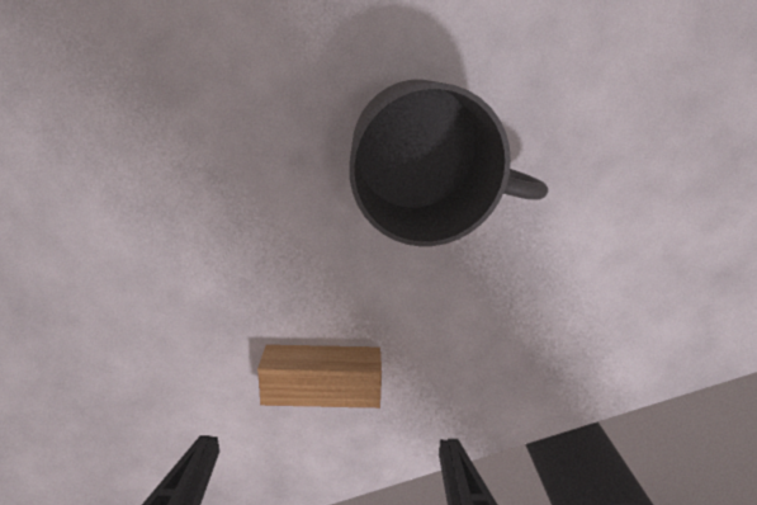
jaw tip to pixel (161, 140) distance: 29.6 centimetres
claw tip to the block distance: 24.9 centimetres
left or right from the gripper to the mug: Right
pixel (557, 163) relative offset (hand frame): 14.7 centimetres to the right, 2.9 centimetres up, 26.1 centimetres forward
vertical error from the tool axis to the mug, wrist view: 3.0 centimetres up
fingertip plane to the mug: 25.6 centimetres
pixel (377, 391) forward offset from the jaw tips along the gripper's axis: 21.5 centimetres
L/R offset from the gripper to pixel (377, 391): 2.1 centimetres to the right
